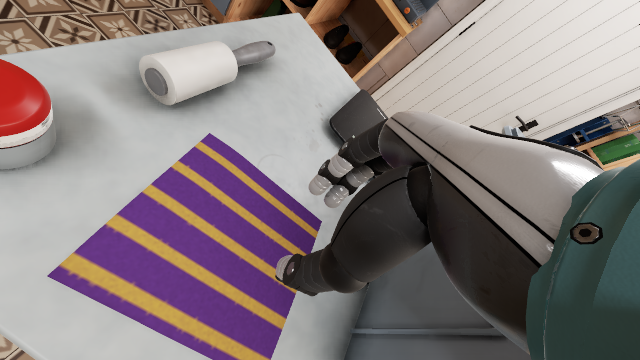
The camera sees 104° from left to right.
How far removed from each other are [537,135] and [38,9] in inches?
103.84

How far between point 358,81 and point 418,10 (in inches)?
28.42

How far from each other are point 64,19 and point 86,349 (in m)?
1.56

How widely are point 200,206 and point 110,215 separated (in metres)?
0.07

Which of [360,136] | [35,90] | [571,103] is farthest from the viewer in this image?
[571,103]

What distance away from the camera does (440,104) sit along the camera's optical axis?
1750mm

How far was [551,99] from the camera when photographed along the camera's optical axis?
1.48 metres

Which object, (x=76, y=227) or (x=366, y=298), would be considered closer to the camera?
(x=76, y=227)

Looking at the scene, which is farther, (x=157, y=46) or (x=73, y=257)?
(x=157, y=46)

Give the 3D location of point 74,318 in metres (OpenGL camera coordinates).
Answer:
(-0.180, -0.101, -0.185)

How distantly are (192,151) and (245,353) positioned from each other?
0.22 meters

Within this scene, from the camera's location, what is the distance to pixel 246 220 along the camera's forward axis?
302 millimetres

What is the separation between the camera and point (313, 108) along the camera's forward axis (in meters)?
0.48

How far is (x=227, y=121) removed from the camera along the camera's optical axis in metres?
0.34

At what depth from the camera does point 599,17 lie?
1232 millimetres

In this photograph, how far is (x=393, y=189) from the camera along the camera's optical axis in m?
0.08

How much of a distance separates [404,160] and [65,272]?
10.06 inches

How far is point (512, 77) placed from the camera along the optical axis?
1.50 metres

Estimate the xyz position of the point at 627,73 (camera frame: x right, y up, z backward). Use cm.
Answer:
(157.0, 54.4, -129.4)

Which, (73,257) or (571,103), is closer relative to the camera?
(73,257)

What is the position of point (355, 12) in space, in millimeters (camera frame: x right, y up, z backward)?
(246, 1163, -1758)

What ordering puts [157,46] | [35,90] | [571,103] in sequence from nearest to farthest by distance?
[35,90]
[157,46]
[571,103]

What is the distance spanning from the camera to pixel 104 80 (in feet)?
0.87
